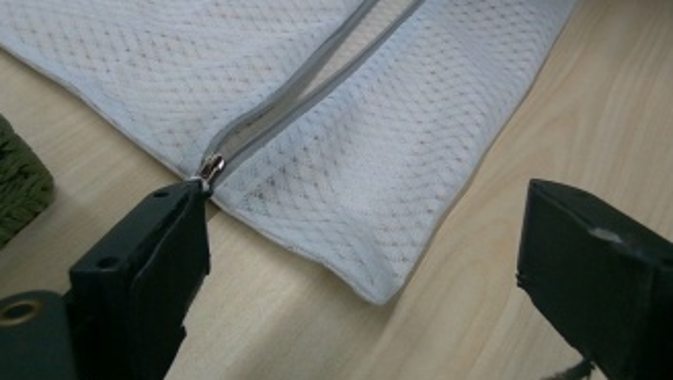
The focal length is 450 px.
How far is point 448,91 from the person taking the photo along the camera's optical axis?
0.205 m

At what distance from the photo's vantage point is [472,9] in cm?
23.8

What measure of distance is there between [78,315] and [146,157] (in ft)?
0.391

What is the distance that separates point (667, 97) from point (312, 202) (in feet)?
0.629

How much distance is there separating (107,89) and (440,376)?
175 mm

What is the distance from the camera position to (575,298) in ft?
0.262

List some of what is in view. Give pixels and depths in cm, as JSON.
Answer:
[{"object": "zipper", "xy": [327, 60], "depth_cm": 21.0}]

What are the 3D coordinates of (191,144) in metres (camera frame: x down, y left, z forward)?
(-0.018, 0.059, 0.178)

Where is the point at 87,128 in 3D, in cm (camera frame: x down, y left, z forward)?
(-2.5, 10.2, 17.9)

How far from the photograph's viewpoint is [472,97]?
20.6 centimetres

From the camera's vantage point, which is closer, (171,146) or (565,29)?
(171,146)

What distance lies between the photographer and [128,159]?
0.173m

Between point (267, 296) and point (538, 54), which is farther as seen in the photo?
point (538, 54)

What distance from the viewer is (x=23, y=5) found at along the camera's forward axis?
0.212m

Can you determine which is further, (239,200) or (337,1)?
(337,1)

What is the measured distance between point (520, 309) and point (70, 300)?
0.138m

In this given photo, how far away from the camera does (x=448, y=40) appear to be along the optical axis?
0.224 meters

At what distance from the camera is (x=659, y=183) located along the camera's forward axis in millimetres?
192
